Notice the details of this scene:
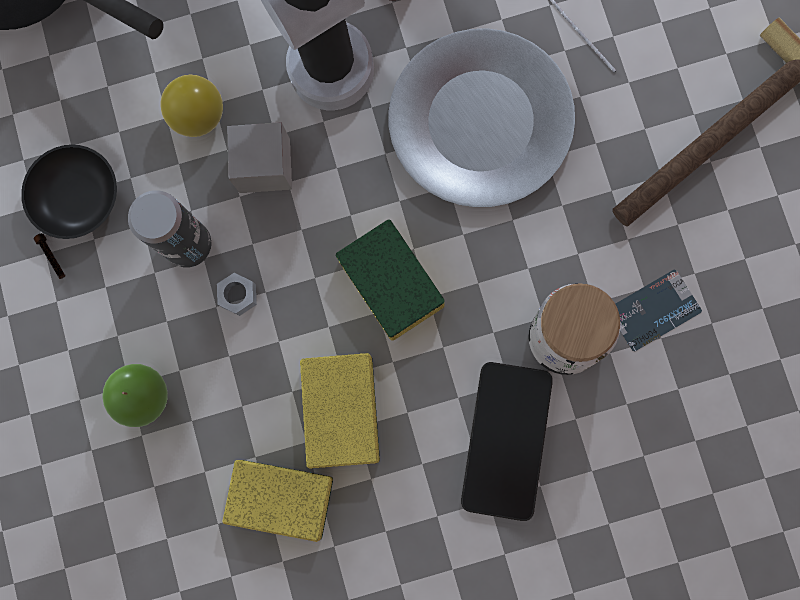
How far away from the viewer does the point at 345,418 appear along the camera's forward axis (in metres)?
1.044

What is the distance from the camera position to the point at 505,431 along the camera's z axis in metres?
1.057

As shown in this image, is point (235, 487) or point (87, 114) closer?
point (235, 487)

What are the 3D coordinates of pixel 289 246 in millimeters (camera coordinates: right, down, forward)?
(-121, -59, 1108)

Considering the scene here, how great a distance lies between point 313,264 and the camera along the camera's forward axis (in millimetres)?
1103

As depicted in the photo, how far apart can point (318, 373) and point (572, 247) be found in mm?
304

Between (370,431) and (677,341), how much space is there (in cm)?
33.8

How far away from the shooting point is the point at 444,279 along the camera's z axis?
1.094m

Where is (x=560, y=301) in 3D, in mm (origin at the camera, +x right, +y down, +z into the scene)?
(151, 1, 954)

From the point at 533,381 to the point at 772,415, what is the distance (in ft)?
0.821

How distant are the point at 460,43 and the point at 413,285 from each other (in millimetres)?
280

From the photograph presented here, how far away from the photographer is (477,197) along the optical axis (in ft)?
3.578

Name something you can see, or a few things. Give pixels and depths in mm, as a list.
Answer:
- bolt [49,254]: 1110 mm
- can [169,228]: 978 mm

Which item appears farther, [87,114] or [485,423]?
[87,114]

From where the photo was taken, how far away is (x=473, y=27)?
3.729 ft

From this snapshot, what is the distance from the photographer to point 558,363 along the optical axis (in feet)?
3.233

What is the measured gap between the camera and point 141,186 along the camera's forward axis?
3.696 feet
